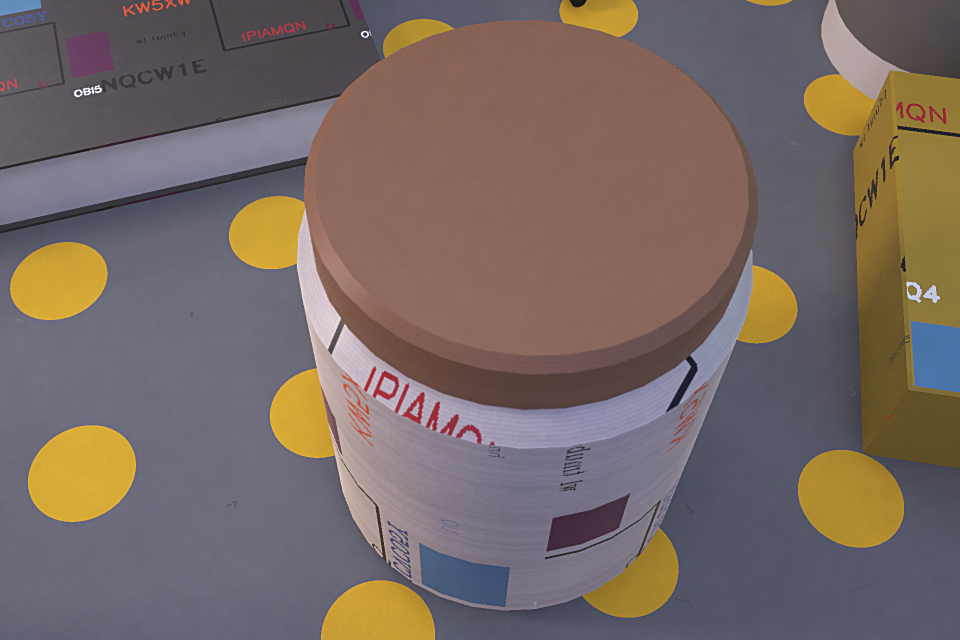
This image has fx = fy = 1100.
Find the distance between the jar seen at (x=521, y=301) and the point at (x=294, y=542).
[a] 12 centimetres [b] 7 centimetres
a
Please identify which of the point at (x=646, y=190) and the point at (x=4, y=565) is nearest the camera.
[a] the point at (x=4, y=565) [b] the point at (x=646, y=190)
b
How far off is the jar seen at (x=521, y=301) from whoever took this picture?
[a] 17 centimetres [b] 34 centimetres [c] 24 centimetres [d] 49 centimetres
a
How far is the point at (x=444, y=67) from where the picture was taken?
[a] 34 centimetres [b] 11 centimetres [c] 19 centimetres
c
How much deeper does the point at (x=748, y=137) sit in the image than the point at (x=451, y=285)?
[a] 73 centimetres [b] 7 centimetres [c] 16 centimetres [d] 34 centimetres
c
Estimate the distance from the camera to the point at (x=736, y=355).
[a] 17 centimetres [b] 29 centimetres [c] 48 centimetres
b
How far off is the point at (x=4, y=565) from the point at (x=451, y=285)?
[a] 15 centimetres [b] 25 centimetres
a
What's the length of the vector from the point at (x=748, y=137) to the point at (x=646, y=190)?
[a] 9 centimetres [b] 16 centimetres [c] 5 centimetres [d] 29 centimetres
b
